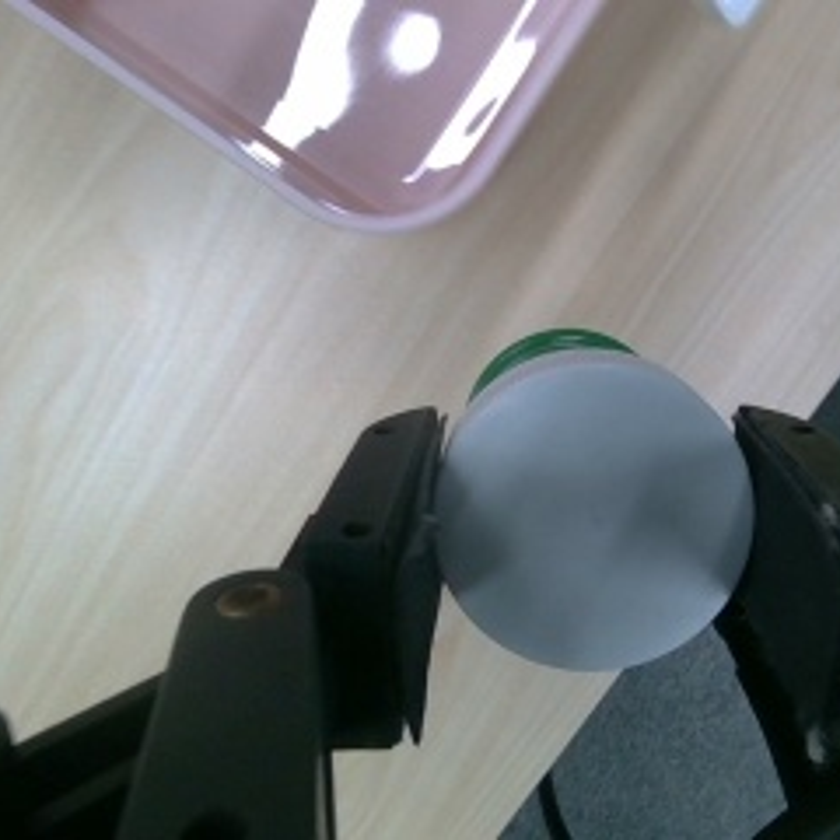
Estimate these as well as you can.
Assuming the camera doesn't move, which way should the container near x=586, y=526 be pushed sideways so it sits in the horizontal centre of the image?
Left.
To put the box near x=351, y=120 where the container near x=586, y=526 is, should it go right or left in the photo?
Right.
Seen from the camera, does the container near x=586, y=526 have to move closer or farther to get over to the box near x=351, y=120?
Farther.
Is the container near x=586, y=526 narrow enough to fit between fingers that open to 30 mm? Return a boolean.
False
